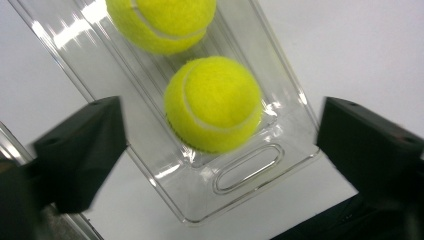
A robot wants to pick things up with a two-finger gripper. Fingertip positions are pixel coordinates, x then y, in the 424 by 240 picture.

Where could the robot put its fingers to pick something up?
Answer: [[154, 122], [269, 84]]

